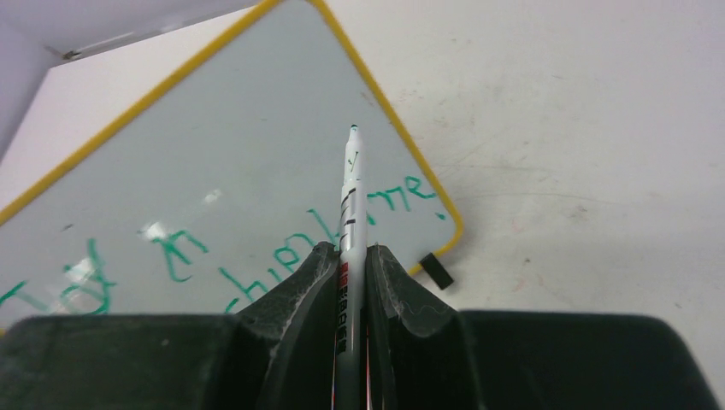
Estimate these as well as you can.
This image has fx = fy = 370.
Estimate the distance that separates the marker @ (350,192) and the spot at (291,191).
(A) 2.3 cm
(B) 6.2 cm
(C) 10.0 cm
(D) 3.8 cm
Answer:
C
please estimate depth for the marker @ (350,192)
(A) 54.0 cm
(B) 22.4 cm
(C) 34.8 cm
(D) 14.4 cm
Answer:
D
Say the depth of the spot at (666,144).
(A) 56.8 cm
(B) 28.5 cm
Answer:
B
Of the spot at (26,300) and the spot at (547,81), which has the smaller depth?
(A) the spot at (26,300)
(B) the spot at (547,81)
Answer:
A
